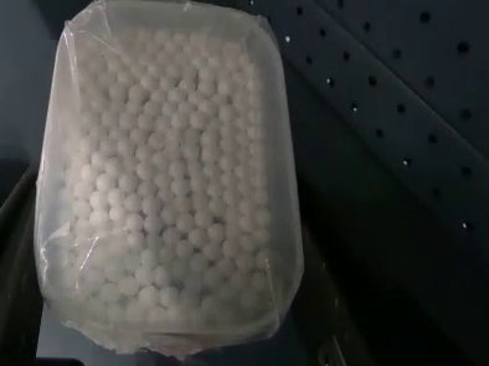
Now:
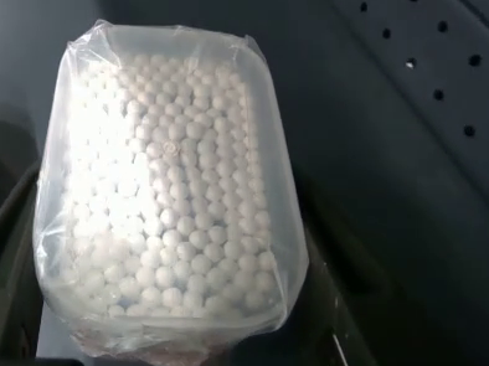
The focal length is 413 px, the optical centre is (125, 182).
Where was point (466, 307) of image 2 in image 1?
[361, 234]
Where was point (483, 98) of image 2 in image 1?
[353, 84]
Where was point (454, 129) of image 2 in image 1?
[341, 108]
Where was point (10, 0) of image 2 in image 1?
out of view
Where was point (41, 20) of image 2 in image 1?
[18, 71]
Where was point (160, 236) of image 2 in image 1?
moved
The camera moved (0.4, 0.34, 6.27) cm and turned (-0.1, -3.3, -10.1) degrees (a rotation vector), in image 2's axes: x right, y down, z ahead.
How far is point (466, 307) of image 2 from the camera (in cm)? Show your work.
Same point in image 1: (361, 234)
Lens distortion: small
With the camera's turn undone = (361, 234) rotated by (0.1, 3.3, 10.1) degrees = (380, 279)
Shift in x = 380 - 466 = -86 px
Pixels from centre = 380 - 125 = 255 px
Depth = (focal length * move right - pixels from centre * move ahead) / shift = (413 * 0.4 - 255 * 6.27) / (-86) = (165.2 - 1598.85) / (-86) = -1433.65 / (-86) = 16.7 cm
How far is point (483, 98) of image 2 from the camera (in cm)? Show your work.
Same point in image 1: (353, 84)
Lens distortion: small
With the camera's turn undone = (353, 84) rotated by (0.1, 3.3, 10.1) degrees = (400, 125)
Shift in x = 400 - 483 = -83 px
Pixels from centre = 400 - 125 = 275 px
Depth = (focal length * move right - pixels from centre * move ahead) / shift = (413 * 0.4 - 275 * 6.27) / (-83) = (165.2 - 1724.25) / (-83) = -1559.05 / (-83) = 18.8 cm
